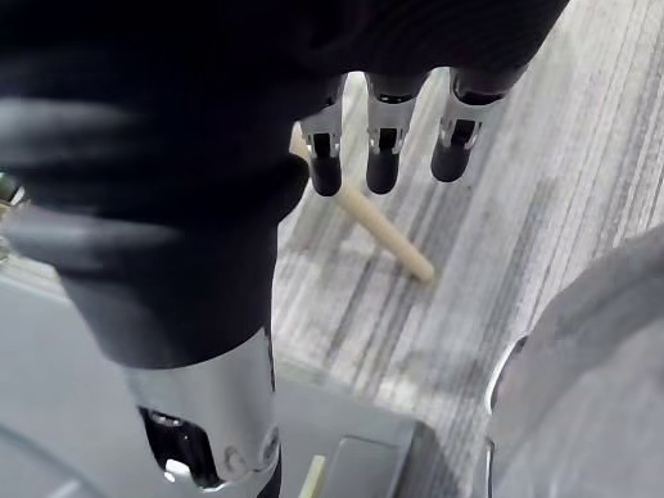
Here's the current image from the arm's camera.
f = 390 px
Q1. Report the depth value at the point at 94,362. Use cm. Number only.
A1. 19.5

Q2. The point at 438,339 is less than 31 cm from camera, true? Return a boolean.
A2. False

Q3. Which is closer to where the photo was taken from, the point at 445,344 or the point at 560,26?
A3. point at 445,344

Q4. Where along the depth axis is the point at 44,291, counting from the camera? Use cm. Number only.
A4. 18.4

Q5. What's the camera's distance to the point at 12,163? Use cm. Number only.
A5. 4.5

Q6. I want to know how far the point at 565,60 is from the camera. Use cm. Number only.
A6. 52.0

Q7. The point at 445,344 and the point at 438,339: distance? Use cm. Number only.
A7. 1.0

